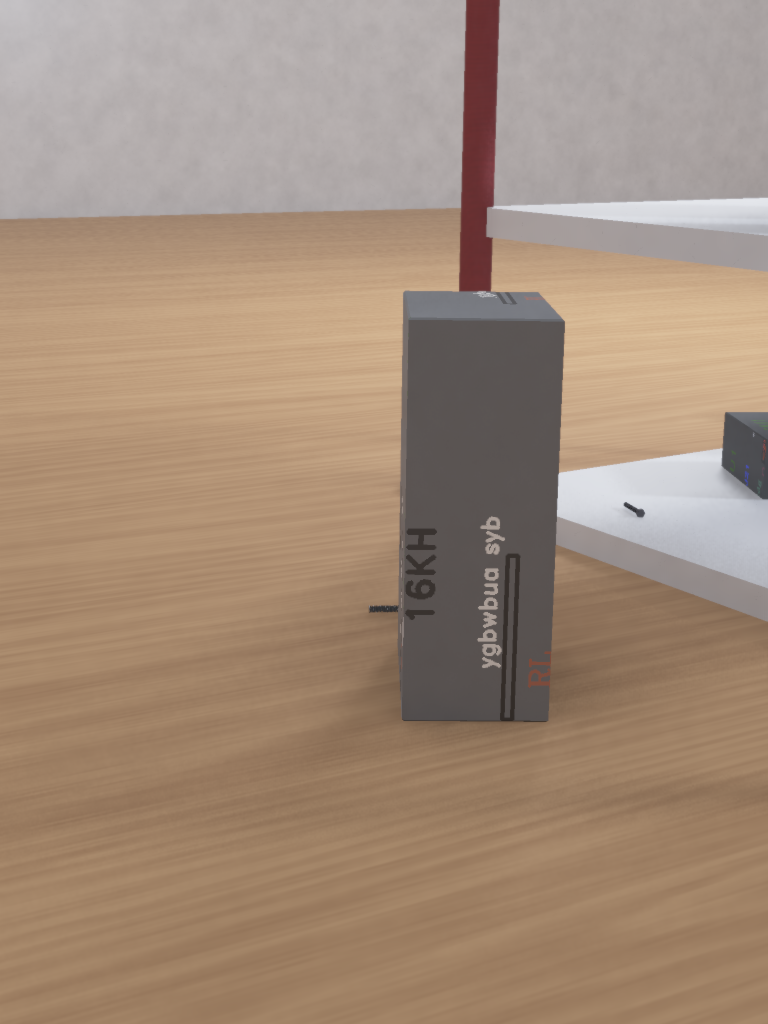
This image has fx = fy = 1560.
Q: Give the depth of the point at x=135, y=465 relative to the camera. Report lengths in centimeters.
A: 109.6 cm
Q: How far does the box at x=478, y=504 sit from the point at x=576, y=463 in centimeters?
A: 50.8 cm
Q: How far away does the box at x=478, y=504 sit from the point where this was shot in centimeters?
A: 62.4 cm
